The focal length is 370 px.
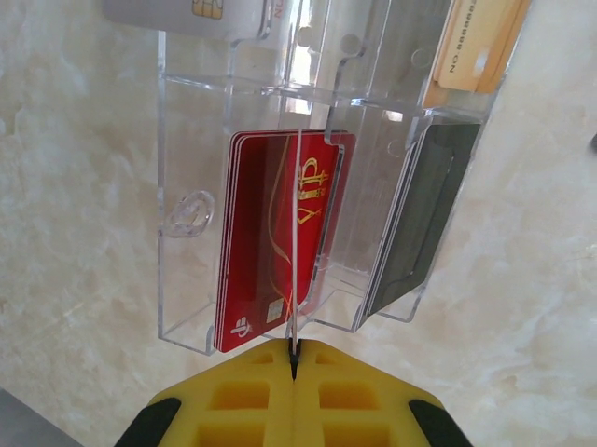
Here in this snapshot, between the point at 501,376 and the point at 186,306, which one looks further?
the point at 186,306

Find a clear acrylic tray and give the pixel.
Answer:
[187,280]

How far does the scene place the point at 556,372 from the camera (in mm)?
195

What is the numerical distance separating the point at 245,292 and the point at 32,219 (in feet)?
0.88

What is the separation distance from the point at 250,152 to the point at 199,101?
0.406 ft

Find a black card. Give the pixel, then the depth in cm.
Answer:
[420, 214], 15.2 cm

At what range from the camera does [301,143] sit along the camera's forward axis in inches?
4.77

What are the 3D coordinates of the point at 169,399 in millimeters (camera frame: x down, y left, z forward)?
(30, 21, 63)

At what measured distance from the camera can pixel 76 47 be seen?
9.00 inches

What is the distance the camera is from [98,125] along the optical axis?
0.801ft

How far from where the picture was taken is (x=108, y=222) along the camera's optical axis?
274mm

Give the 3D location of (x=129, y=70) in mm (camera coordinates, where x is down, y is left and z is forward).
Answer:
(-95, 99, 221)

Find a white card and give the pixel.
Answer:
(187, 10)

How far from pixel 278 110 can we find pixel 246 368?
0.15 metres

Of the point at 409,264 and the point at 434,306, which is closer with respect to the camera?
the point at 409,264

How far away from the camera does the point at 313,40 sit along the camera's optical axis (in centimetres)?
17.8

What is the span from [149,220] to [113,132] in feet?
0.21

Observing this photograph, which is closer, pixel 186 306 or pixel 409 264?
pixel 409 264

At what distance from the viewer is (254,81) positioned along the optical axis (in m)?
0.20

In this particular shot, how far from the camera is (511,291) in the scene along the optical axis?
188mm
